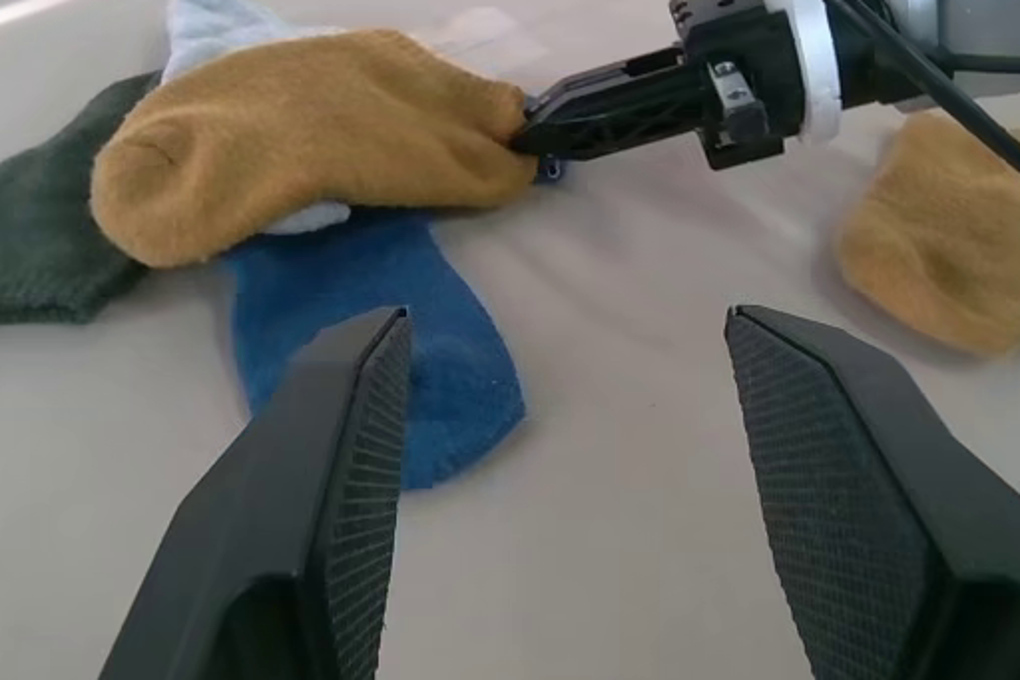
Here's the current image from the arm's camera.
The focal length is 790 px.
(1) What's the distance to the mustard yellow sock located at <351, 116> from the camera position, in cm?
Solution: 26.2 cm.
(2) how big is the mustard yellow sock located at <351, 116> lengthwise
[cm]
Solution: 15.6 cm.
